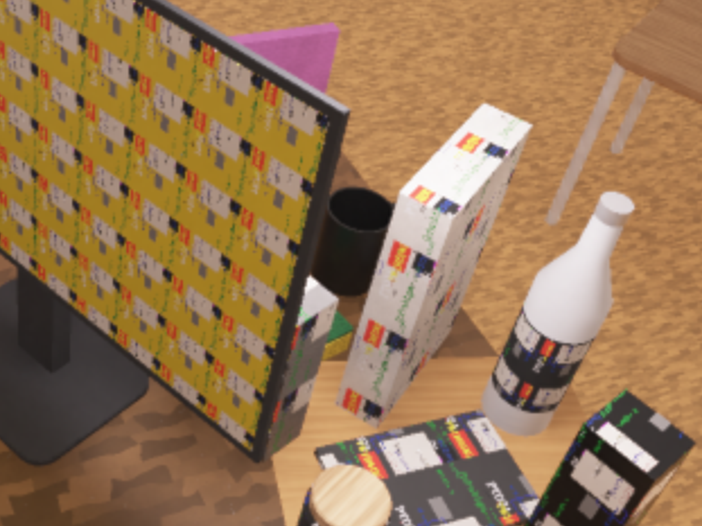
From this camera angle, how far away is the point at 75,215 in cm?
91.9

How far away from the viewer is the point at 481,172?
101.8 centimetres

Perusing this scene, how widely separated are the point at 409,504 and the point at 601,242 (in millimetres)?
314

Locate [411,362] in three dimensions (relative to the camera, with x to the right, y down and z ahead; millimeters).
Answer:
(61, 104, 1153)

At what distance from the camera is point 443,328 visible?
4.047ft

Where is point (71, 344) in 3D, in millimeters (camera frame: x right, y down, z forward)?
(-304, 89, 1144)

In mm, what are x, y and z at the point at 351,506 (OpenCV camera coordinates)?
(-2, 205, 919)

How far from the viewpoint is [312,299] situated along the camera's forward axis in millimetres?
989

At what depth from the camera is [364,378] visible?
3.705 feet

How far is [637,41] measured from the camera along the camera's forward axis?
230.2cm

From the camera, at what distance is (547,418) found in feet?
3.915

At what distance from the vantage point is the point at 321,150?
2.306ft

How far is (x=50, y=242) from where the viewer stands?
38.05 inches
